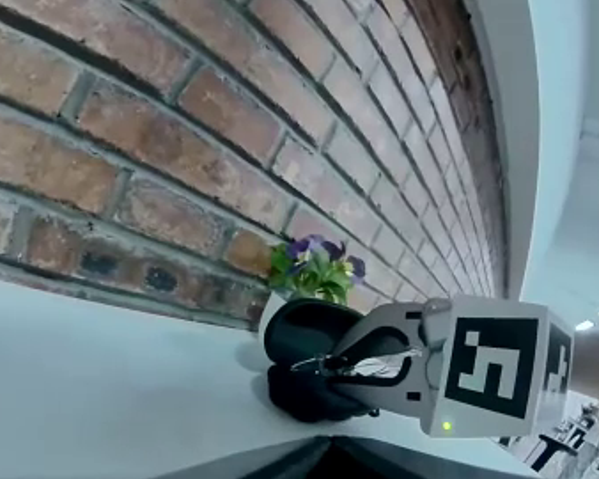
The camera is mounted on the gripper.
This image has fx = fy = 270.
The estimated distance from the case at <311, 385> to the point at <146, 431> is 5.5 inches.
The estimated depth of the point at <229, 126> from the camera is 10.6 inches.
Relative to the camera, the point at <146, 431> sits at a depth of 4.6 inches.
